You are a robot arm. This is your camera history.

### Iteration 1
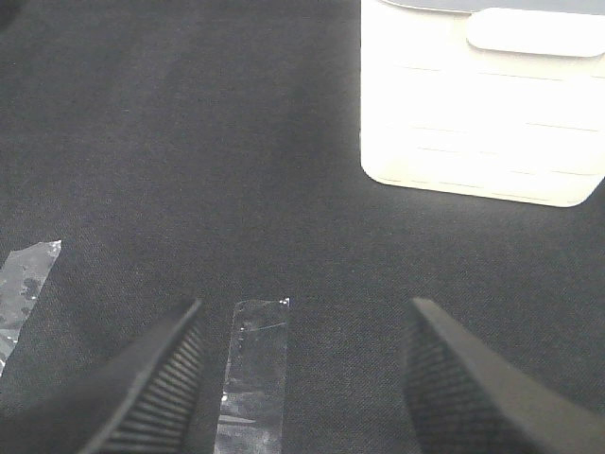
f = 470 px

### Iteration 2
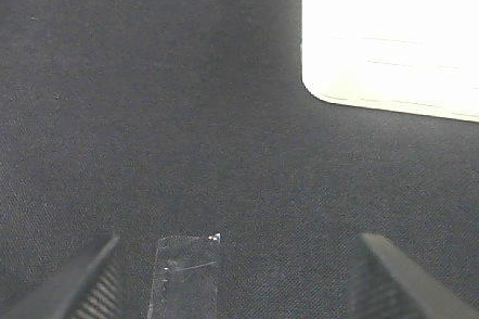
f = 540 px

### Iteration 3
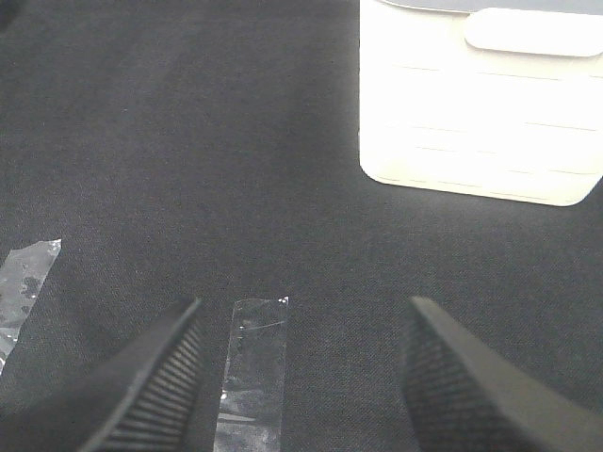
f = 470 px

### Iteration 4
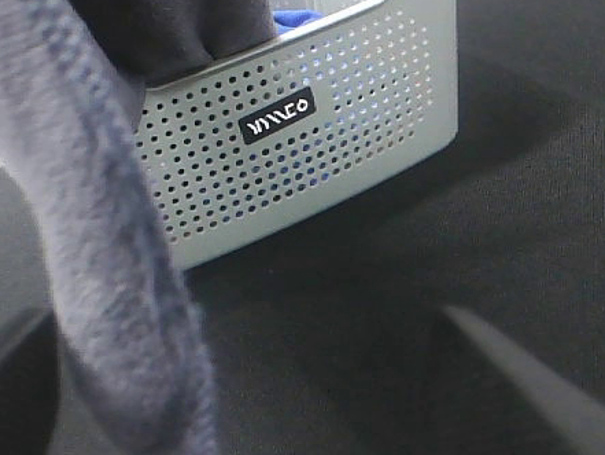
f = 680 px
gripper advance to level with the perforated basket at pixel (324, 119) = 14.4 inches.
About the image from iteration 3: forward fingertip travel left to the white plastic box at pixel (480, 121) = 10.8 inches.
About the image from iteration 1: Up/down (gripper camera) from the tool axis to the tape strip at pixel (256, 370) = Down.
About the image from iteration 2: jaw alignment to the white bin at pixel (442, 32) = Right: 5.9 inches and up: 0.1 inches.
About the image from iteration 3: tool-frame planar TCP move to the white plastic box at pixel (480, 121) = Right: 5.8 inches and up: 0.1 inches.
